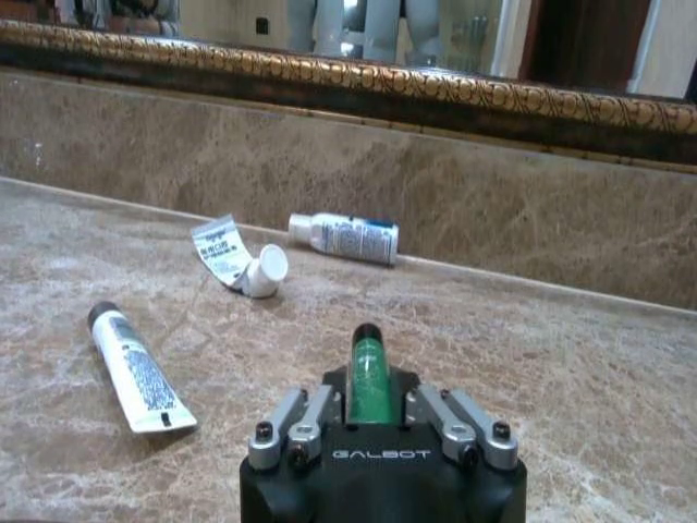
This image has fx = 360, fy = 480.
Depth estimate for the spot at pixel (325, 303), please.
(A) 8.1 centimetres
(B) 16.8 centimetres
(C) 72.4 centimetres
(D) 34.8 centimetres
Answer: (D) 34.8 centimetres
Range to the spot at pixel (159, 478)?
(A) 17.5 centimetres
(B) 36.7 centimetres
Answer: (A) 17.5 centimetres
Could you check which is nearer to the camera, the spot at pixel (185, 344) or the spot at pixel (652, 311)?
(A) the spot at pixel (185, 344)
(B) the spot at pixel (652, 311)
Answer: (A) the spot at pixel (185, 344)
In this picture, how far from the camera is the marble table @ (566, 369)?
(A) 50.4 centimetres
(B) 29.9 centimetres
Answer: (B) 29.9 centimetres
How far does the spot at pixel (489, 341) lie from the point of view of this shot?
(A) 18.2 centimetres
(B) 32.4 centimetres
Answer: (B) 32.4 centimetres
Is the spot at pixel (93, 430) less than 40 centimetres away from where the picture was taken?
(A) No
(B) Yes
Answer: (B) Yes
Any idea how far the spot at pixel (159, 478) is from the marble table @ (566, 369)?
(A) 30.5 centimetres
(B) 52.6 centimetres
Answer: (A) 30.5 centimetres
